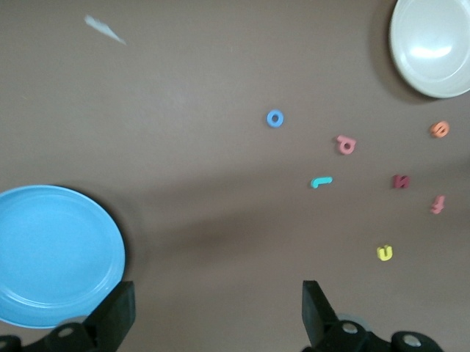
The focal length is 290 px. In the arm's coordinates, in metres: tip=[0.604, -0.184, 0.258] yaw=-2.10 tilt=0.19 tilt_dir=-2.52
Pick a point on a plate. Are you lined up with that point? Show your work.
Plate: at (62, 254)
Going straight down, the gripper lands at: (199, 192)
Offset right in the image ≈ -0.193 m
Offset up in the image ≈ -0.076 m
Image right, in the arm's axes = (cos(yaw), sin(yaw)) = (cos(-2.10), sin(-2.10)) = (-0.505, -0.863)
Image up, in the arm's axes = (-sin(yaw), cos(yaw)) = (0.863, -0.505)
Move = offset right · image right + offset up · image up = -0.193 · (-0.505, -0.863) + (-0.076) · (0.863, -0.505) = (0.032, 0.205) m
New position = tip + move = (0.604, -0.184) + (0.032, 0.205) = (0.636, 0.021) m
Distance to move = √(0.032² + 0.205²) = 0.207 m
Lined up (within 0.02 m)? 0.207 ≥ 0.02, so no
